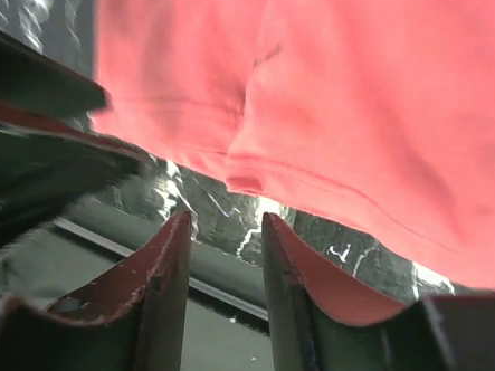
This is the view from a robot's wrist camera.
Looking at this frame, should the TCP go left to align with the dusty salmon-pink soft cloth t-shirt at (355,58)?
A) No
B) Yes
A) No
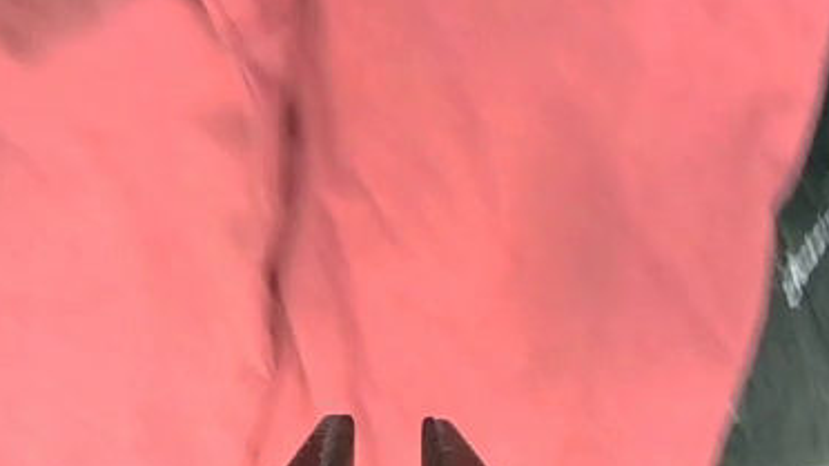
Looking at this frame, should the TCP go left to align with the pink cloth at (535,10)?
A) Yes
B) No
B) No
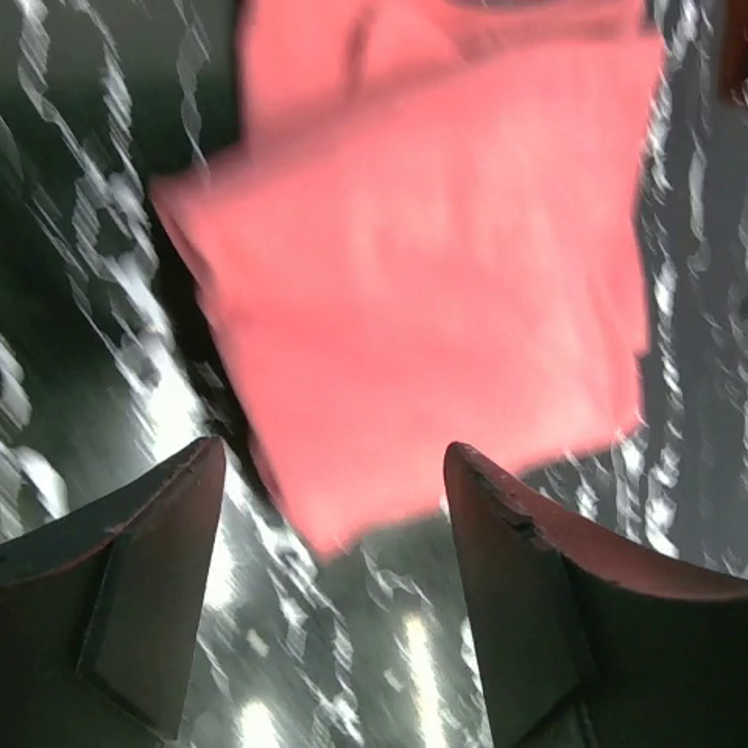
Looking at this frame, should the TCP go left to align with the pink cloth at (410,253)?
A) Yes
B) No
B) No
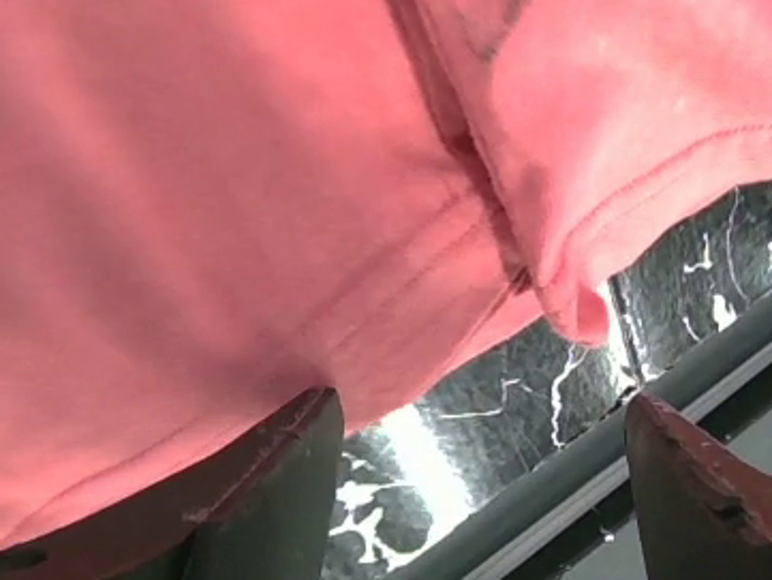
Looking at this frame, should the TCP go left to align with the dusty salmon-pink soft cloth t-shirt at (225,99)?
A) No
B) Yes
B) Yes
